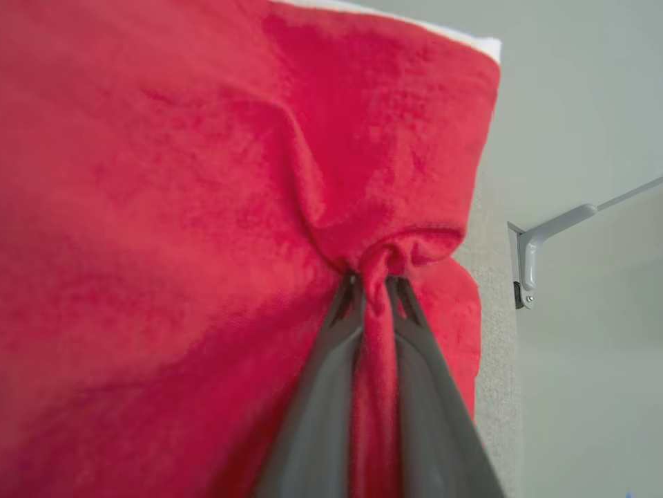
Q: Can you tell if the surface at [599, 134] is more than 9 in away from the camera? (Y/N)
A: Y
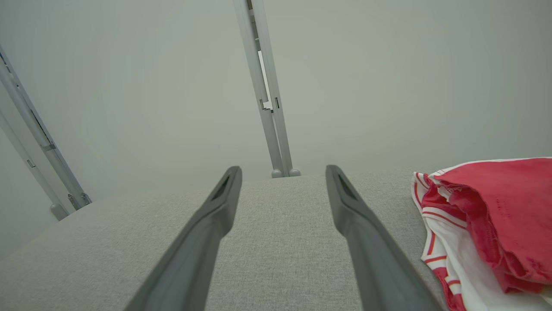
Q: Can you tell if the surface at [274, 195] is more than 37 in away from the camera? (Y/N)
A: N
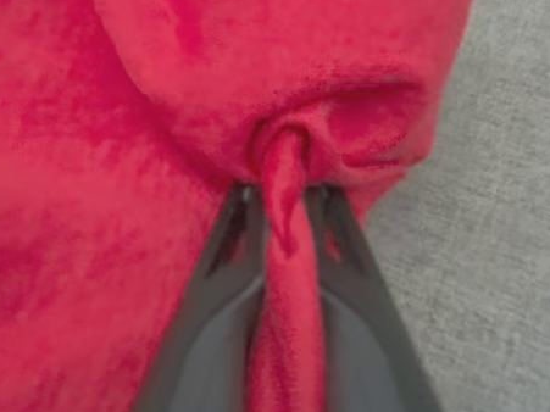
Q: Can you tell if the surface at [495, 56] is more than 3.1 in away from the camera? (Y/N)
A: Y
